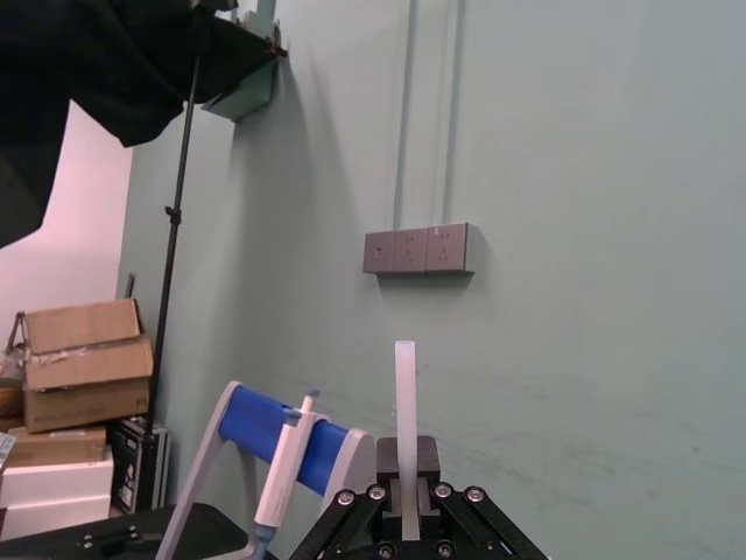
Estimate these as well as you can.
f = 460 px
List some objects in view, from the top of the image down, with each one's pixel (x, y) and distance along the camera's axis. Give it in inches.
wall power socket: [450, 249]; 32.3 in
cardboard box: [93, 363]; 64.3 in
cardboard box: [11, 389]; 69.8 in
cardboard box: [83, 445]; 61.5 in
white pipette: [290, 449]; 19.1 in
blue and white rack: [336, 457]; 18.7 in
black box: [139, 483]; 50.5 in
white box: [28, 485]; 57.1 in
white box: [23, 520]; 56.5 in

